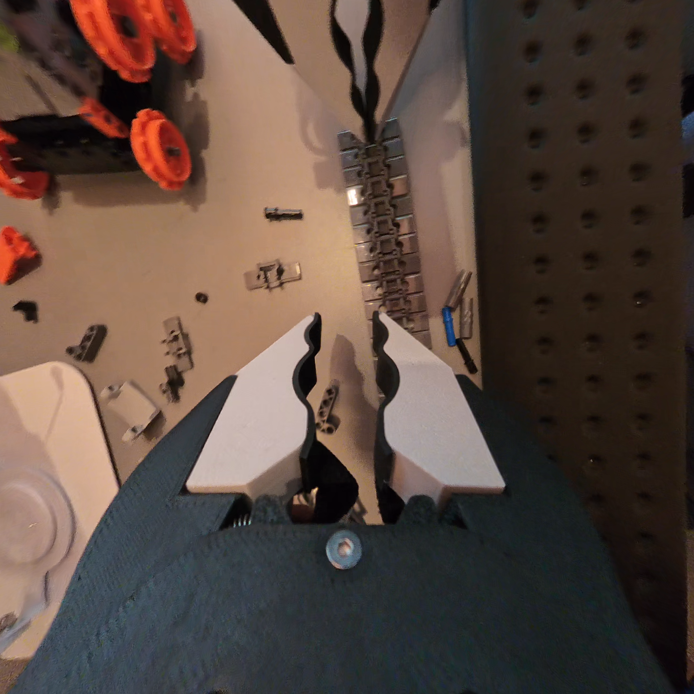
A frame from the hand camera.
the beige table seen at (210, 240) depth from viewpoint: 8.0 inches
range to the small grey beam seen at (328, 405): 7.6 inches
sensor-to-dark pegboard panel seen at (582, 225) distance: 6.0 inches
measured depth of the black pin seen at (283, 214): 7.4 inches
the spot at (268, 448) depth: 2.8 inches
